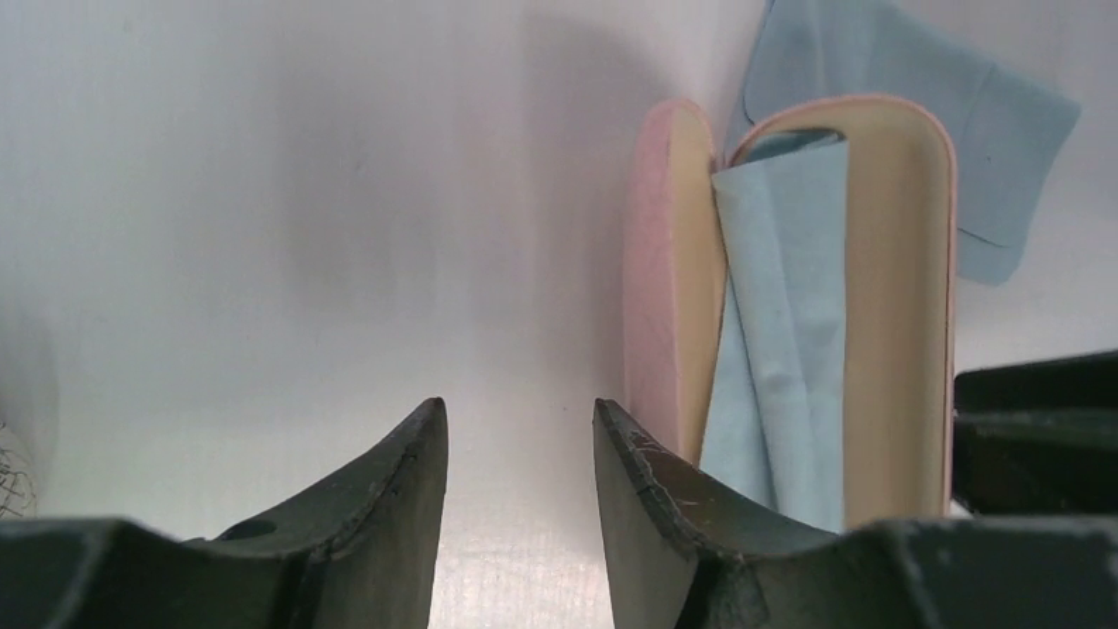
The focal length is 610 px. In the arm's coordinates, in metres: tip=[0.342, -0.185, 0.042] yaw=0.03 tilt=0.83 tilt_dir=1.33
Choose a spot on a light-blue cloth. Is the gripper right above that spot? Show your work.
Light-blue cloth: at (774, 422)
Where the gripper would land: (488, 391)
Gap right in the image ≈ 0.084 m
Gap up in the image ≈ -0.010 m
Image right, in the arm's axes = (cos(yaw), sin(yaw)) = (cos(0.03), sin(0.03)) = (1.000, 0.030)
Image up, in the arm's axes = (-sin(yaw), cos(yaw)) = (-0.030, 1.000)
Move = gap right · image right + gap up · image up = 0.084 · (1.000, 0.030) + (-0.010) · (-0.030, 1.000) = (0.084, -0.007) m
Goal = tip + move = (0.342, -0.185) + (0.084, -0.007) = (0.426, -0.192) m
Distance to move = √(0.084² + (-0.007)²) = 0.084 m
Lined up (within 0.02 m)? 0.084 ≥ 0.02, so no
